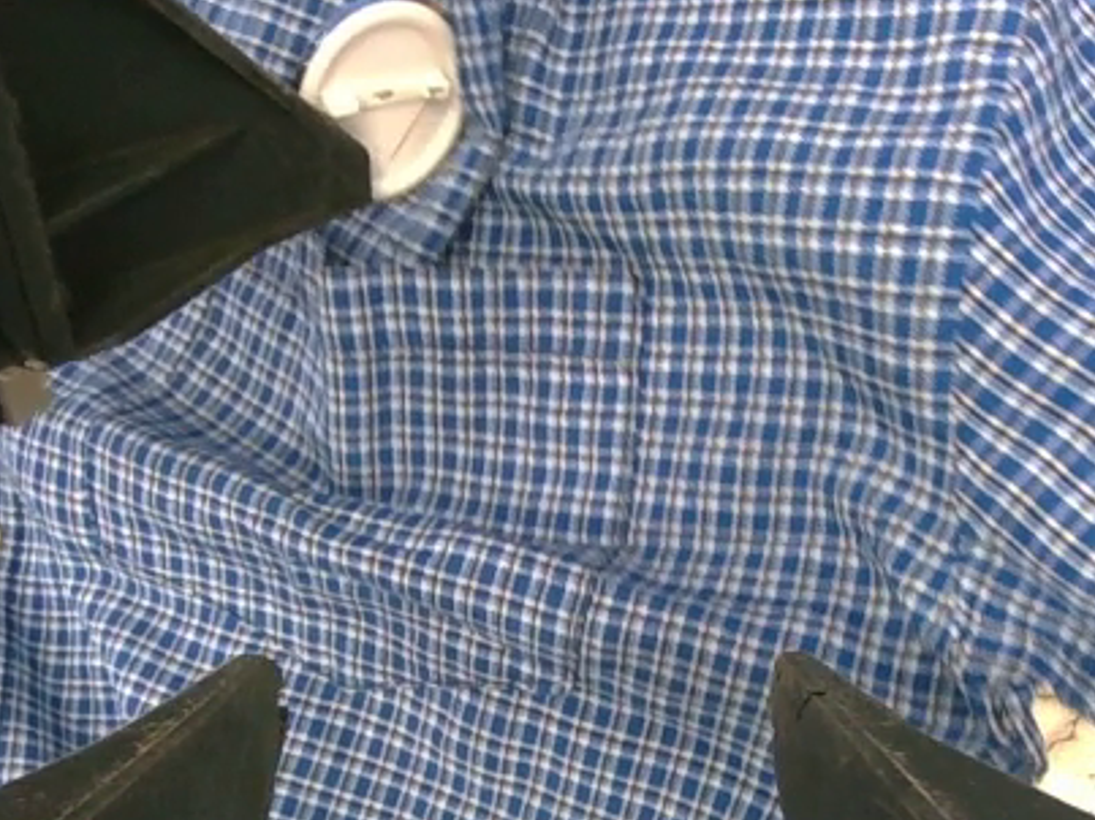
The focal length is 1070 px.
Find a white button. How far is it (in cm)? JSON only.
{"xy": [384, 74], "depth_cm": 22.2}
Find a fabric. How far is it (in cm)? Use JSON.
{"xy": [903, 278], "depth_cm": 19.0}
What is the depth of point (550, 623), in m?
0.233
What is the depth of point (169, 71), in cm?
17.8
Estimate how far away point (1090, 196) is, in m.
0.190
